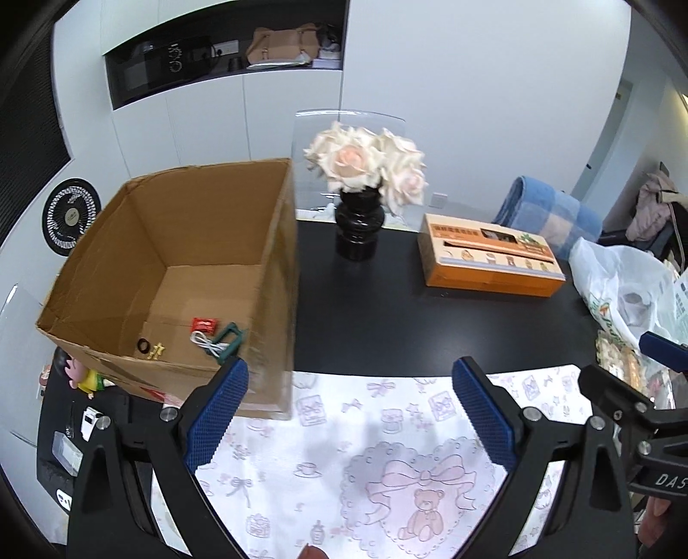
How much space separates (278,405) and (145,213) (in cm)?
37.6

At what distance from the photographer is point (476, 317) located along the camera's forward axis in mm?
451

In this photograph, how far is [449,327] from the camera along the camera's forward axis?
434 millimetres

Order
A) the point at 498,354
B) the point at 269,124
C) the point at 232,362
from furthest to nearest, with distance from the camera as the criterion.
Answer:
1. the point at 269,124
2. the point at 498,354
3. the point at 232,362

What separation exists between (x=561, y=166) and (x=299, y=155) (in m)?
1.413

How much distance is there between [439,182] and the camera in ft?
4.053

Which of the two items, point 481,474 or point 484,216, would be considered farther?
point 484,216

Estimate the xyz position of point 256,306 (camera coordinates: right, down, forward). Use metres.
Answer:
(-0.066, 0.015, 0.176)

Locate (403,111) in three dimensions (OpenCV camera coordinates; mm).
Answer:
(228, -744, 951)

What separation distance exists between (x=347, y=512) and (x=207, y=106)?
1424 millimetres

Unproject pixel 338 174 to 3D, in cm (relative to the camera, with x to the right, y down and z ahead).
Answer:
(-1.7, -15.4, 35.0)

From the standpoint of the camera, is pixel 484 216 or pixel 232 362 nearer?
pixel 232 362

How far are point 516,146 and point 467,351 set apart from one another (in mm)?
1193

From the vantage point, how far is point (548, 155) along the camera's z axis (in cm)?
100.4

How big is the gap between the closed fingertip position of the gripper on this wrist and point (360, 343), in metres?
0.280

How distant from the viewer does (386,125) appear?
0.880 meters

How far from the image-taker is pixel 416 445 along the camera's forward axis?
0.312 metres

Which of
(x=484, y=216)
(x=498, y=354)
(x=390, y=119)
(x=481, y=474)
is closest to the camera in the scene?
(x=481, y=474)

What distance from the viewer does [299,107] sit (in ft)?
3.075

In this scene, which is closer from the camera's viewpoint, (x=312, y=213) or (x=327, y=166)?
(x=327, y=166)

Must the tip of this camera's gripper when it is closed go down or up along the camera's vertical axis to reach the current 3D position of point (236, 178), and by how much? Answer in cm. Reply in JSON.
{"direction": "up", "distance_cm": 17.9}

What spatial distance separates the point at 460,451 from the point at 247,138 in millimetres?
1341

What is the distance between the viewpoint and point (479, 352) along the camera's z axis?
1.337 feet

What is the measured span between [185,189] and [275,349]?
27.9 centimetres

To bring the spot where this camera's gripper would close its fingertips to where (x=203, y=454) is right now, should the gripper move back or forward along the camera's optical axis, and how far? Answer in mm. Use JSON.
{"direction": "back", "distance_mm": 66}

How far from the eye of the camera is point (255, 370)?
16.9 centimetres

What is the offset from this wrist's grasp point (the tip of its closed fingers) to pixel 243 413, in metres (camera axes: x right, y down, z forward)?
(-0.140, 0.133, 0.166)
